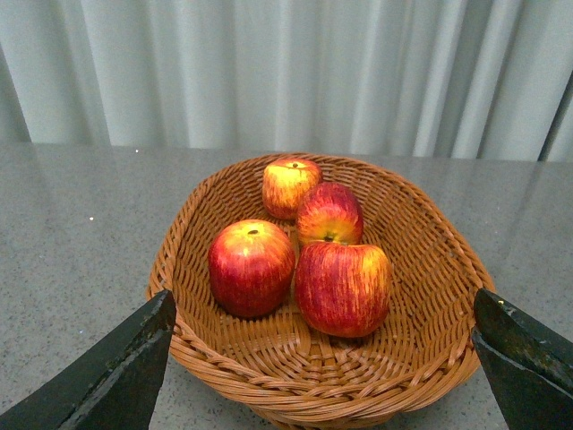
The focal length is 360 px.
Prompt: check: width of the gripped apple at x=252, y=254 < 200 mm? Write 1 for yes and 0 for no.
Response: 1

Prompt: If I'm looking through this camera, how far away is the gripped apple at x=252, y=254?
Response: 257 mm

